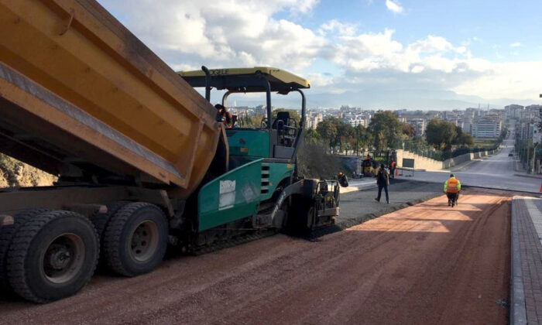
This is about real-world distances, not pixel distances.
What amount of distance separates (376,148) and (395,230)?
42230mm

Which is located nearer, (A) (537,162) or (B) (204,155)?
(B) (204,155)

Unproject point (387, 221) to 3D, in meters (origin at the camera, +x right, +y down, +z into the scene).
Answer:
(2.95, 1.50, 10.66)

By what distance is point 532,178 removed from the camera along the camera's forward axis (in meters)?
42.4

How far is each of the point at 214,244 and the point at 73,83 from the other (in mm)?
3402

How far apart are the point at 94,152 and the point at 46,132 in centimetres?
52

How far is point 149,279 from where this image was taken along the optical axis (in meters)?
5.07

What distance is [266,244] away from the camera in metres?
7.31

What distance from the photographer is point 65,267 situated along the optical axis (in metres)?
4.36

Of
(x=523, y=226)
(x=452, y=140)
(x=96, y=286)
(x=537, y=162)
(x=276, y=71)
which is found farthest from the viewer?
(x=452, y=140)

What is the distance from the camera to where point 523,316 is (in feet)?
14.5

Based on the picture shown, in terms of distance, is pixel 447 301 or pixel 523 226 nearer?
pixel 447 301

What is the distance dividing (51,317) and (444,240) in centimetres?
724

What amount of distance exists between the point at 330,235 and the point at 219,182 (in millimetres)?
3336

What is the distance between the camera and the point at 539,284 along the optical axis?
561 centimetres

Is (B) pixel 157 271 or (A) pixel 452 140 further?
(A) pixel 452 140

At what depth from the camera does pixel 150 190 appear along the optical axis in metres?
5.40

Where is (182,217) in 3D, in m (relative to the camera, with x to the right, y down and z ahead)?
(-1.23, 0.77, 5.84)

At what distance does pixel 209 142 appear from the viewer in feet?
19.3

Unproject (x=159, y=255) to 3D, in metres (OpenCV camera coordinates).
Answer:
(-1.43, 1.20, 5.43)

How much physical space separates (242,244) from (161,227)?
2038mm

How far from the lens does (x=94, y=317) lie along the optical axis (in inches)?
154

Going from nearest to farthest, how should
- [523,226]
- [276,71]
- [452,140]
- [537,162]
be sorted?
[276,71] < [523,226] < [537,162] < [452,140]
